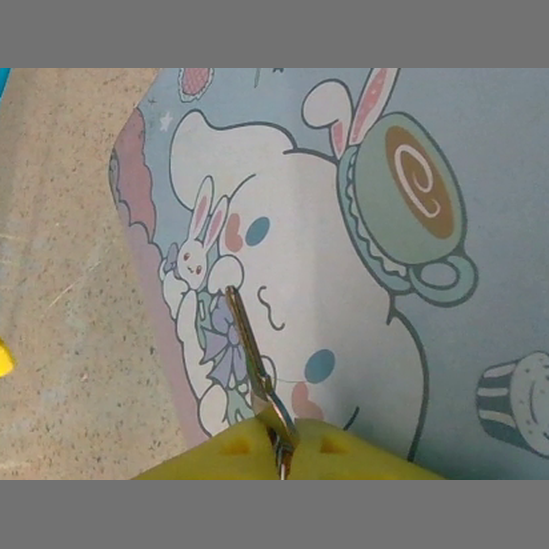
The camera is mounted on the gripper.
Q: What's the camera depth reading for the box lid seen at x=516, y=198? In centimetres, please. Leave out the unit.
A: 7.8
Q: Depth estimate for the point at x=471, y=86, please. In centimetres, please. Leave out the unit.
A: 8.6
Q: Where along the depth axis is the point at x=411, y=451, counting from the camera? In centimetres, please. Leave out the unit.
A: 8.4
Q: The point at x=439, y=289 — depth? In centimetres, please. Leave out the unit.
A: 8.4
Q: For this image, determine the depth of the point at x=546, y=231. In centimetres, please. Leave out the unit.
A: 7.4
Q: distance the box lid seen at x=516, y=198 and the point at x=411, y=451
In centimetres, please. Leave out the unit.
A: 4.3
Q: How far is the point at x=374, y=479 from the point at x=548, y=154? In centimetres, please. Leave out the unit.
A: 5.3
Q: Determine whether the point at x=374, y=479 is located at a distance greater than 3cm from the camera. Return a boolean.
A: True
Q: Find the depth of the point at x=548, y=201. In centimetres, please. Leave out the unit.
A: 7.4
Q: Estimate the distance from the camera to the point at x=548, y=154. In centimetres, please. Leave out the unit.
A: 7.6
